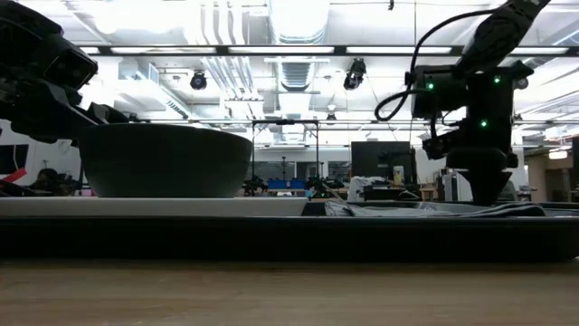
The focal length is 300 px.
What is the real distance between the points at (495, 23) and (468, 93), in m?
0.094
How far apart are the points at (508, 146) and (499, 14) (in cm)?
18.1
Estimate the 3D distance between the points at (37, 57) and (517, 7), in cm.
61.1
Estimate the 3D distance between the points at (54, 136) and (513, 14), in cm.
58.3
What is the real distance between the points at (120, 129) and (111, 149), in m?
0.031
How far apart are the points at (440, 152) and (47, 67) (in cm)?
52.1
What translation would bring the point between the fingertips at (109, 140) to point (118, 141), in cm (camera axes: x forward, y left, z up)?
1.0, -0.4, 0.0
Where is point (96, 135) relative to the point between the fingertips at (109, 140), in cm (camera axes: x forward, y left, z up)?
-1.4, 0.5, 0.5
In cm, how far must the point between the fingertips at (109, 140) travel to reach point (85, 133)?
2.3
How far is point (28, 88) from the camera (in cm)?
30.2
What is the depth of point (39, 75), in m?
0.333
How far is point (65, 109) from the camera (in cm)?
31.4
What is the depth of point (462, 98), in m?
0.422
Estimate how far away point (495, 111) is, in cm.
40.0
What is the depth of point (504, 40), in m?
0.393
